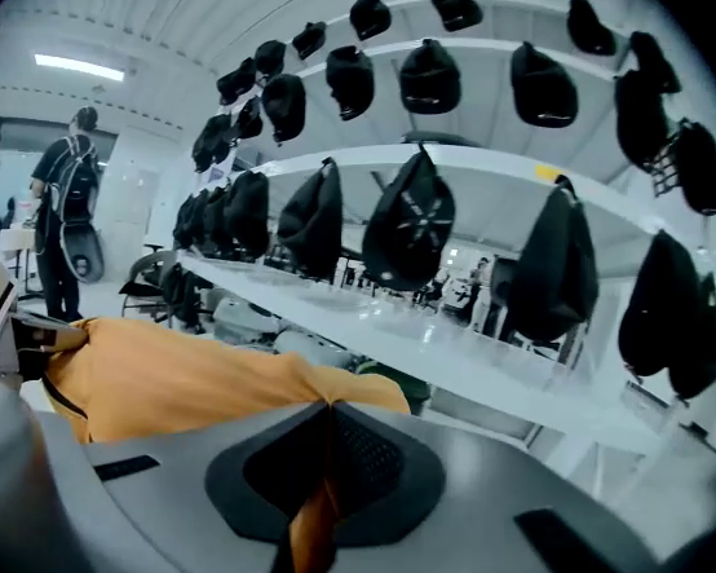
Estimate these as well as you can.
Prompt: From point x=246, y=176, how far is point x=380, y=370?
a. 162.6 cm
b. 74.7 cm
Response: b. 74.7 cm

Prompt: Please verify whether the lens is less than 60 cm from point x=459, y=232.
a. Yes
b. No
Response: b. No

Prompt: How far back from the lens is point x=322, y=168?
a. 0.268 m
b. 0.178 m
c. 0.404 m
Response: c. 0.404 m

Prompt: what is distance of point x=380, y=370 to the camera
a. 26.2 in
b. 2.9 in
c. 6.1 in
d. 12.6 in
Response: a. 26.2 in

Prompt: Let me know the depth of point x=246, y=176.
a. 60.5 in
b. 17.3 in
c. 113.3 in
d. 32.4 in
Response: b. 17.3 in

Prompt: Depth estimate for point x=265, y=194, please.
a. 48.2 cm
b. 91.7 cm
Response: a. 48.2 cm

